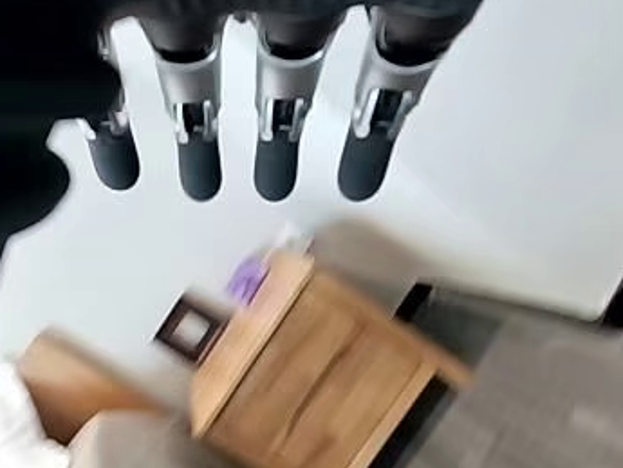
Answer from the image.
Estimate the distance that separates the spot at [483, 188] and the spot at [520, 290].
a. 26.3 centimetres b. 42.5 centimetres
a. 26.3 centimetres
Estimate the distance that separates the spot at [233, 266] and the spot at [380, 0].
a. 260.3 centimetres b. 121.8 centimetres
b. 121.8 centimetres
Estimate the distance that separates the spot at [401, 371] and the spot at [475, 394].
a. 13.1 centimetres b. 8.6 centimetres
a. 13.1 centimetres
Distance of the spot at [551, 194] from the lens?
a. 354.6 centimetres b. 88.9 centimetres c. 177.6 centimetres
b. 88.9 centimetres
